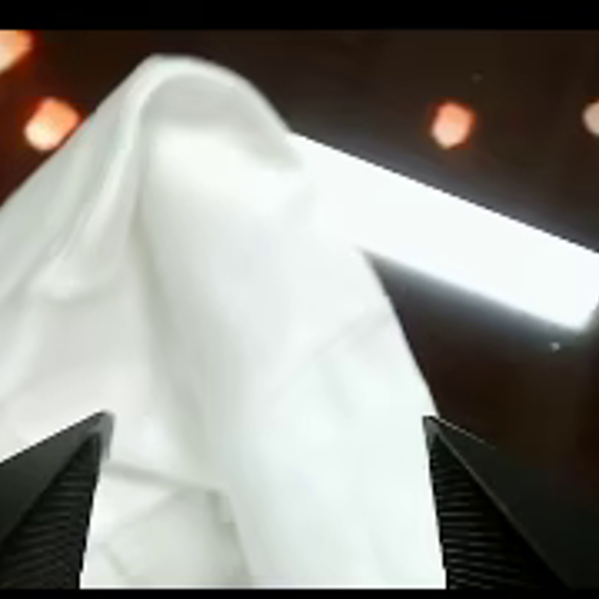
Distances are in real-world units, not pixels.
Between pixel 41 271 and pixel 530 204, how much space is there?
179 millimetres

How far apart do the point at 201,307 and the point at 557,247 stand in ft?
0.446

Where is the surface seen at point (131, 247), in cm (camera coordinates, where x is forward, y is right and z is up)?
(25.7, -5.7, 1.7)

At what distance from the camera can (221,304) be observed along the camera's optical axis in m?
0.252

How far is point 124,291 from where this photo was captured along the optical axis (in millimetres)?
254

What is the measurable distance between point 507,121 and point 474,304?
7.3 centimetres

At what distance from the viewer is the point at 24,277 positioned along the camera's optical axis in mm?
248

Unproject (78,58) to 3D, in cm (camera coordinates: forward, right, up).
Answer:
(28.5, -8.2, 8.9)

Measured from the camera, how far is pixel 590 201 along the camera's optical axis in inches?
11.68

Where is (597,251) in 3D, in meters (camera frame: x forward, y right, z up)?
(0.293, 0.111, 0.018)

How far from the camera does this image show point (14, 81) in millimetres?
281

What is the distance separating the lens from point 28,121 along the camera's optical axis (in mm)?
278

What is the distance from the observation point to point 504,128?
29.9 cm

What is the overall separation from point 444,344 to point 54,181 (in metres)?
0.149

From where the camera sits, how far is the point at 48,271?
0.246 m

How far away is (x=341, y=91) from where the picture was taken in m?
0.295

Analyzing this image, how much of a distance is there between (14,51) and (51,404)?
134mm

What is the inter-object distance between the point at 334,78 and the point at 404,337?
0.102 m
